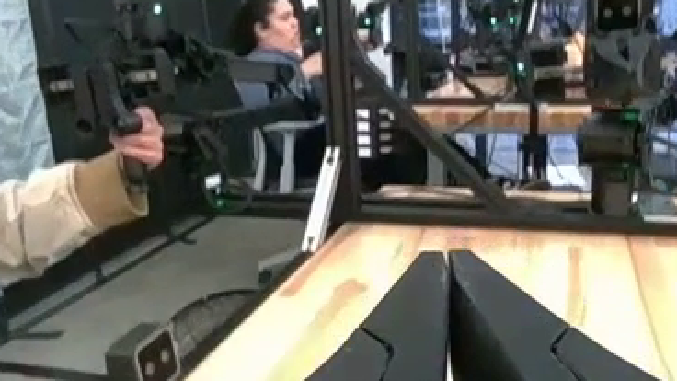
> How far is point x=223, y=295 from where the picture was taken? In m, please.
1.29 metres
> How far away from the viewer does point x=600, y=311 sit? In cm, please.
54 centimetres
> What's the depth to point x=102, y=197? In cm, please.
81 centimetres
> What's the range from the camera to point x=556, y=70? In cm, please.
59 centimetres
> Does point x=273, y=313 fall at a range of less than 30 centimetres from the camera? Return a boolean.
False
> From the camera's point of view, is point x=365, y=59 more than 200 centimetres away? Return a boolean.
False
